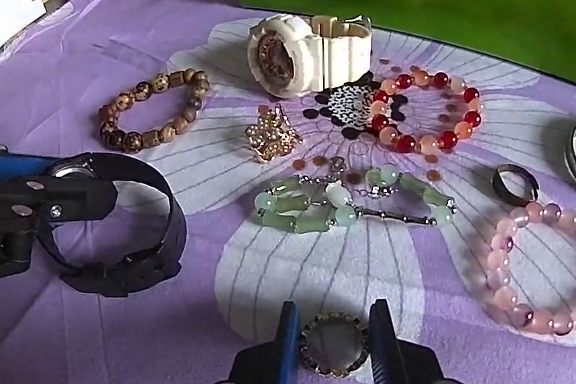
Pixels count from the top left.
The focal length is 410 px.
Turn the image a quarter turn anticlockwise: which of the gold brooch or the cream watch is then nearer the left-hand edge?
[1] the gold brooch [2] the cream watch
2
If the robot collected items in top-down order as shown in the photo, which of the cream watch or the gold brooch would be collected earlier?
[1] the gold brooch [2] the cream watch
2
